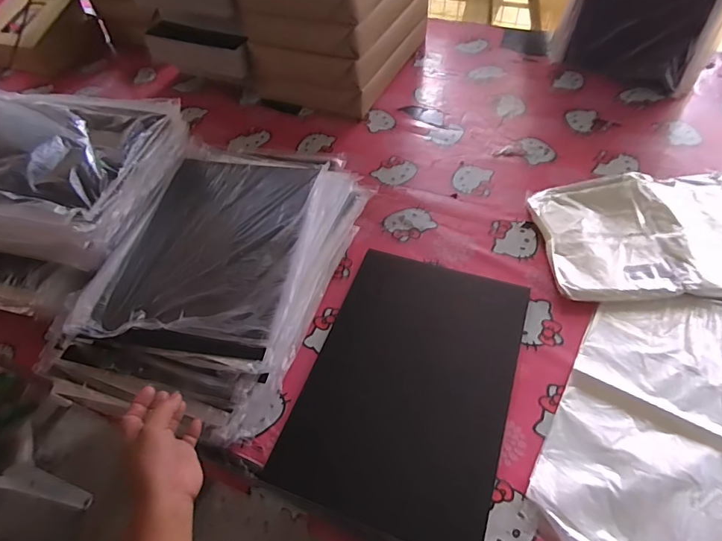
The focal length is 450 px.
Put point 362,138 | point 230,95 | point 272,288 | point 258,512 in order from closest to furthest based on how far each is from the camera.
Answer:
point 272,288 → point 362,138 → point 230,95 → point 258,512

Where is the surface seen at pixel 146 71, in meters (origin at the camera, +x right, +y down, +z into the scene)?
(-0.558, -0.514, 1.178)

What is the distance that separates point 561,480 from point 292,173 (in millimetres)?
604

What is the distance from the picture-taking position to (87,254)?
62.4cm

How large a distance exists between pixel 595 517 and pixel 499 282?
1.083 ft

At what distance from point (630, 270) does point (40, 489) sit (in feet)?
4.944

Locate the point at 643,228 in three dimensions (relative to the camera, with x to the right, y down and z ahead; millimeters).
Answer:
(432, -63, 714)

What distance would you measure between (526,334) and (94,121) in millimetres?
774

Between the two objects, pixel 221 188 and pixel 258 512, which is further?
pixel 258 512

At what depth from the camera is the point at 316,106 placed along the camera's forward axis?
99.5 centimetres

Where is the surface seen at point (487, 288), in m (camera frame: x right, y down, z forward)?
(0.192, 0.028, 0.698)

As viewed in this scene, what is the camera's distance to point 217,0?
1.170 metres

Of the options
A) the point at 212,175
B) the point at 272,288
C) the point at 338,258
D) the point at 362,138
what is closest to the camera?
the point at 272,288

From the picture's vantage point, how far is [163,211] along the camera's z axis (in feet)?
2.356

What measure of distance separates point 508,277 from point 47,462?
5.362ft

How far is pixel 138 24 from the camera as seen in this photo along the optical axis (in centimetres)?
111.1

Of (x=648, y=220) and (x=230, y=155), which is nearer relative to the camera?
(x=648, y=220)

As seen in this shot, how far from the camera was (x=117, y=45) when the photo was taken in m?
1.267

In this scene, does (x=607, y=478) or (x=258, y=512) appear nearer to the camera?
(x=607, y=478)

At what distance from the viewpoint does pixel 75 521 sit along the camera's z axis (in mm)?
1336

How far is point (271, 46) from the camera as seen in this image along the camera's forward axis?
93.2 centimetres

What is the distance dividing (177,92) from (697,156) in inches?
43.94

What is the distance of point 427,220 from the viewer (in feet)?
2.569
